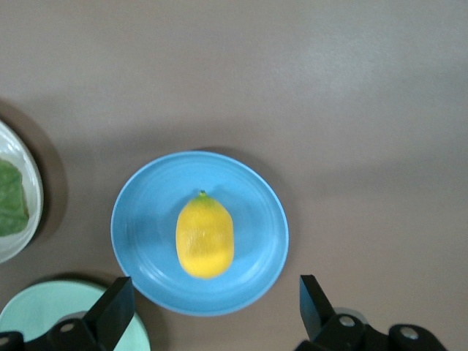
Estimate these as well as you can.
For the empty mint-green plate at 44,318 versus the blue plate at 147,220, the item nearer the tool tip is the blue plate.
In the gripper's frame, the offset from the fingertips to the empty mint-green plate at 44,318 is 24 centimeters left, 15 centimeters down and 19 centimeters forward.
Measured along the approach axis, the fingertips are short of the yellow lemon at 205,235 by 11 centimeters.
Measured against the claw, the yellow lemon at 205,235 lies left.
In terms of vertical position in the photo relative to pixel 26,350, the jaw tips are further up.
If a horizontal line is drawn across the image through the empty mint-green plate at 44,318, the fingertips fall above it.
